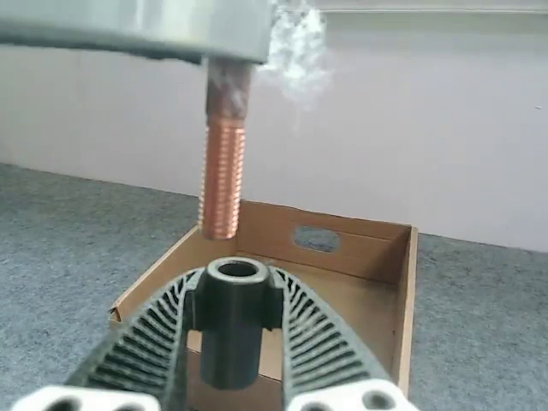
the spot at pixel 366,256 observed depth - 37 centimetres
the spot at pixel 491,194 camera range - 43 centimetres
the spot at pixel 175,342 camera depth - 9 centimetres
the spot at pixel 61,295 camera depth - 36 centimetres
the spot at pixel 85,91 camera depth - 54 centimetres
the spot at pixel 534,341 range from camera - 32 centimetres
